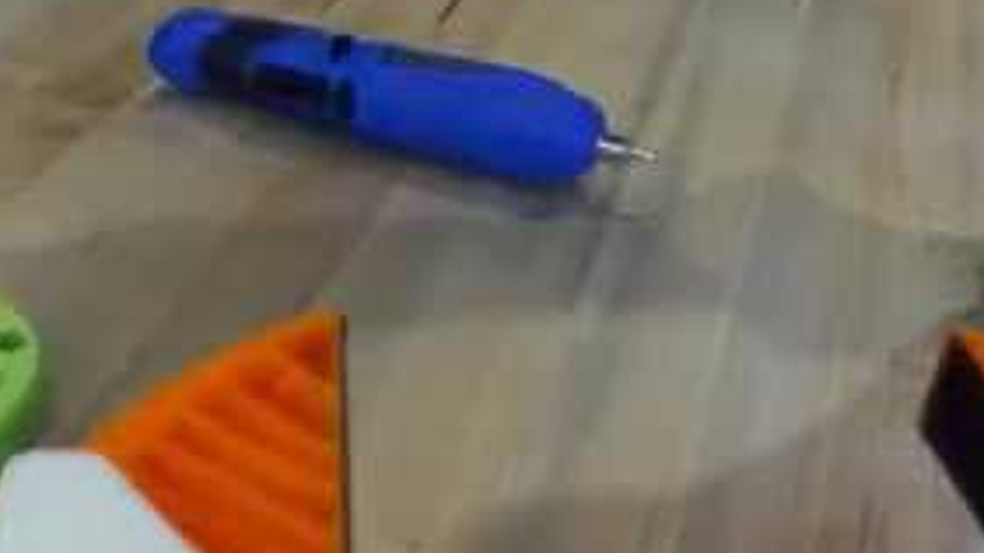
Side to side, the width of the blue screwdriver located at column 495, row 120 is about 4 cm.
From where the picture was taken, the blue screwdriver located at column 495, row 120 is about 52 cm away.
